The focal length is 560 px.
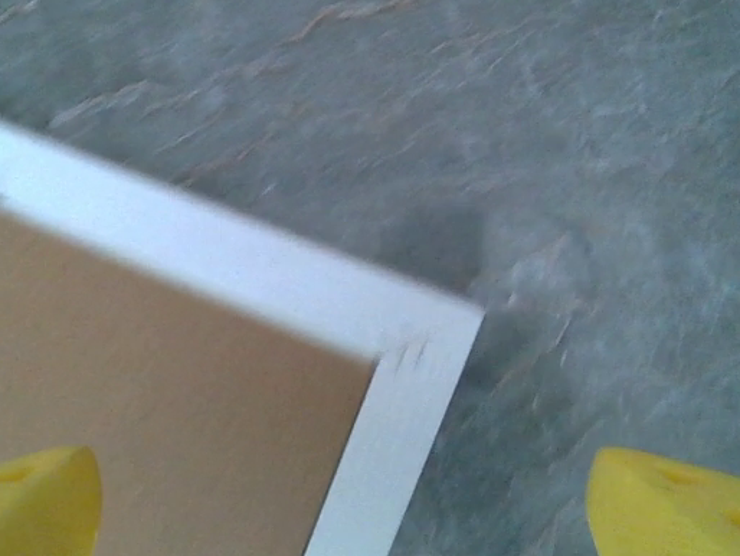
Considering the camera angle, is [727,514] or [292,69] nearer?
[727,514]

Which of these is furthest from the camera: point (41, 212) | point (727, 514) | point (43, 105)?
point (43, 105)

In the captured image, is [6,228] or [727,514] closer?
[727,514]

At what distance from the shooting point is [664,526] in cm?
7.5

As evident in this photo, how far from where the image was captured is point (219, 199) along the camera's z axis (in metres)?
0.157

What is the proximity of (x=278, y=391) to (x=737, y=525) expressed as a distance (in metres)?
0.101

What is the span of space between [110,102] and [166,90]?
0.018 metres

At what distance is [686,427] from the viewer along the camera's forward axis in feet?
0.487

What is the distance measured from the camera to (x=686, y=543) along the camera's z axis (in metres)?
0.071

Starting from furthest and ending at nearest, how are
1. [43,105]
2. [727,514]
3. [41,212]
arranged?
[43,105] > [41,212] > [727,514]

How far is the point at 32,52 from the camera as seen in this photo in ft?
0.526

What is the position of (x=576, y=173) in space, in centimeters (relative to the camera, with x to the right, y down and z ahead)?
(5.4, -2.7, 14.8)

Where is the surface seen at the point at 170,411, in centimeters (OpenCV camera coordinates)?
(-5.4, 3.6, 15.0)

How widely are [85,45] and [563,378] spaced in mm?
164

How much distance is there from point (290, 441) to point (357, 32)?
0.111 meters

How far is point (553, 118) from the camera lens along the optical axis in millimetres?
147

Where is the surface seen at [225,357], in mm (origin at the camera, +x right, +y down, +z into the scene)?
(-38, 21, 147)

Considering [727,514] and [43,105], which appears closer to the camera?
[727,514]

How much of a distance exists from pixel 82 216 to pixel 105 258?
0.015 metres

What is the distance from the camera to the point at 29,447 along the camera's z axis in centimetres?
15.7

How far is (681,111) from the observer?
0.144 metres

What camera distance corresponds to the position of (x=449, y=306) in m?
0.131

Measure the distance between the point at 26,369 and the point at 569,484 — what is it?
6.02 inches
